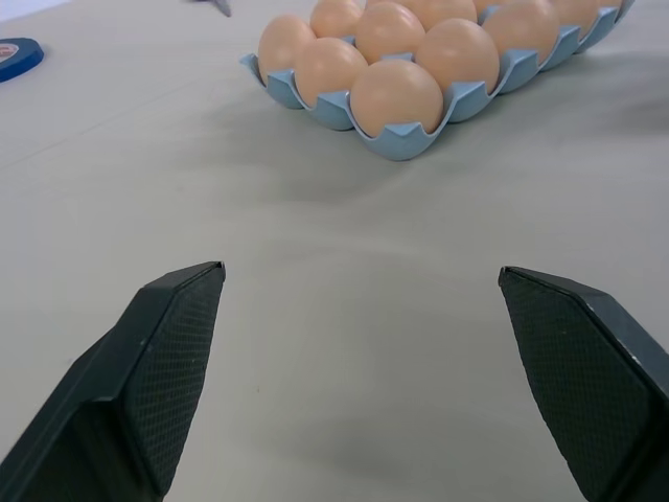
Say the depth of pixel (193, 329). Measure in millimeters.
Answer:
82 millimeters.
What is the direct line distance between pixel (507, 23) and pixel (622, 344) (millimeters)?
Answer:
231 millimeters.
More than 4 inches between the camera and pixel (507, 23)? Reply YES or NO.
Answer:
YES.
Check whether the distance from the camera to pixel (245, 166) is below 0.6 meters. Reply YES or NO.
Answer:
YES.
